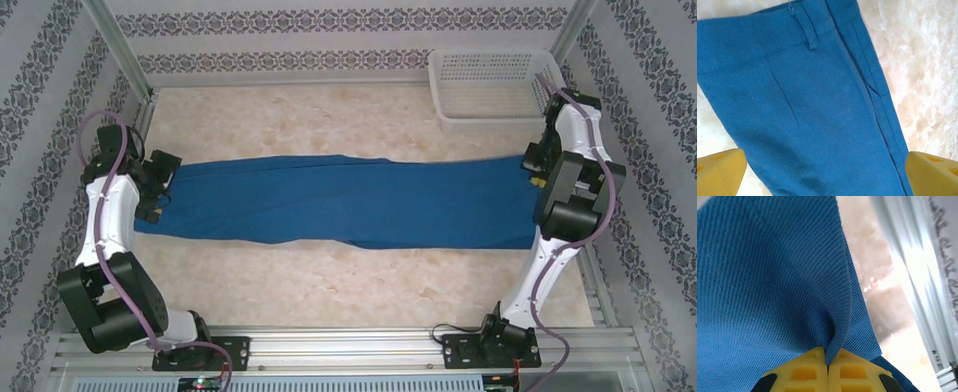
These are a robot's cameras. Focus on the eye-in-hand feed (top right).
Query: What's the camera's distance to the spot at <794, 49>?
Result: 18.9 centimetres
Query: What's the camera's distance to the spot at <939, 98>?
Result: 35.1 centimetres
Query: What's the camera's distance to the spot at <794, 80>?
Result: 20.0 centimetres
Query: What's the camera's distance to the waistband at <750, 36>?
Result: 17.3 centimetres
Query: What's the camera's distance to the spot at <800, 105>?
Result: 20.7 centimetres
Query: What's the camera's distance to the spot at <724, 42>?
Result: 16.2 centimetres
